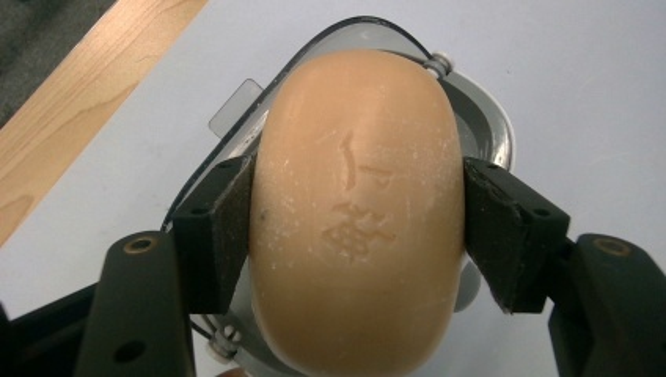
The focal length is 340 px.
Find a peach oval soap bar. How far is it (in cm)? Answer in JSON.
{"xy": [357, 220], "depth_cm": 8.0}
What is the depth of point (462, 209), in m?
0.10
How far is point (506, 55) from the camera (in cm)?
17.9
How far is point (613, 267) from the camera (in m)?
0.06
